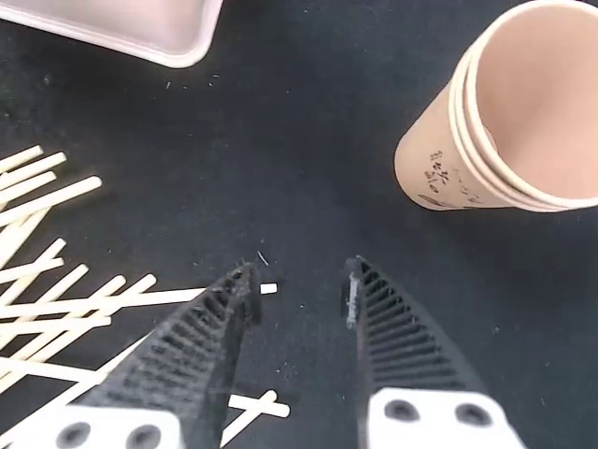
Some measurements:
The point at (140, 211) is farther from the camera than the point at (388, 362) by 0.128 m.
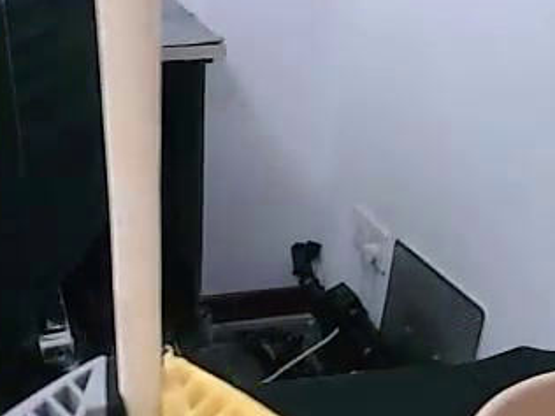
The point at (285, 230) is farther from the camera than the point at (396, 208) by 0.303 m.
